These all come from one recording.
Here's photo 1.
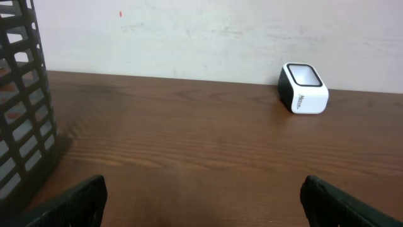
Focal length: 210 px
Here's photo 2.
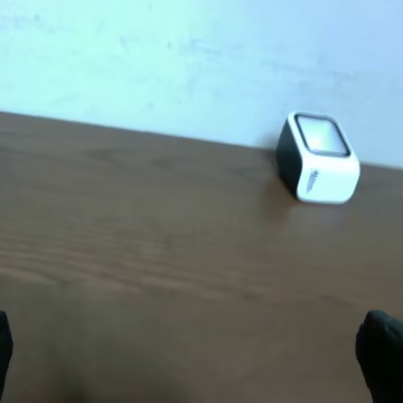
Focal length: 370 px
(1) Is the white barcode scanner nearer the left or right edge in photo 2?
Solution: Right.
